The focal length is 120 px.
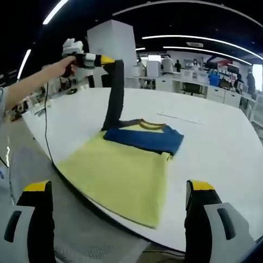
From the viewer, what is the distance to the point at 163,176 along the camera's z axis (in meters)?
0.300

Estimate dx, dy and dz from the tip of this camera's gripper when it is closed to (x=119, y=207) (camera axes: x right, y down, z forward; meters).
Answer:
(-0.022, 0.127, 0.105)

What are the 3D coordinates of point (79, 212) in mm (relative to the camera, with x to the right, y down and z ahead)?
(-133, 222, 234)

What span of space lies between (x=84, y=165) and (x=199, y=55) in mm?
7592

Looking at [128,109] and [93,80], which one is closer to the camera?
[128,109]

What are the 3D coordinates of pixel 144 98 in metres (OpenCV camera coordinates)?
(0.114, -0.283, 0.964)

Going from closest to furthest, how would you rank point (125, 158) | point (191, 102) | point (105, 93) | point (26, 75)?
1. point (125, 158)
2. point (191, 102)
3. point (105, 93)
4. point (26, 75)

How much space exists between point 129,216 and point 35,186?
219 millimetres

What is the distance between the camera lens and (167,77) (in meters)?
2.357

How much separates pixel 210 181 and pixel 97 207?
0.328 metres

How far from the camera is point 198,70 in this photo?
6.200 ft

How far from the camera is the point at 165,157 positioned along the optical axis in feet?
1.167

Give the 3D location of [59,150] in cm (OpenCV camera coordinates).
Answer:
(-30.4, 8.2, 42.5)

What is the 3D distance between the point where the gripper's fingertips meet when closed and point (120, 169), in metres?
0.223

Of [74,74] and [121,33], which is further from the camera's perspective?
[121,33]

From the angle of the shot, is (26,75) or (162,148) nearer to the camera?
(162,148)

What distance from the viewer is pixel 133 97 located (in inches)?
40.11

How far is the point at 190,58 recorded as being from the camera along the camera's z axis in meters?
5.201

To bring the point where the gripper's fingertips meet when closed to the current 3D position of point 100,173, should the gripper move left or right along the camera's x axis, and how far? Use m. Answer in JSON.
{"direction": "left", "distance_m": 0.087}

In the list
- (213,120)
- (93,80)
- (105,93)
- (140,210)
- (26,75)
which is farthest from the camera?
(26,75)

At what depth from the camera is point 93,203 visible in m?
0.243

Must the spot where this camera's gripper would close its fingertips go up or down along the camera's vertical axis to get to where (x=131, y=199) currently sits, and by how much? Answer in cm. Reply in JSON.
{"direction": "down", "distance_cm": 11.2}

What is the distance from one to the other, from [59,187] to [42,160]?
0.582 ft

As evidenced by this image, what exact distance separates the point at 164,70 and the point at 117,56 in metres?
2.210

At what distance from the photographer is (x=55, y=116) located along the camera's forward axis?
0.804m

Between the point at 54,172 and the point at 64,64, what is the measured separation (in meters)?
0.383

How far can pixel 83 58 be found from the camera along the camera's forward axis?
0.293 metres
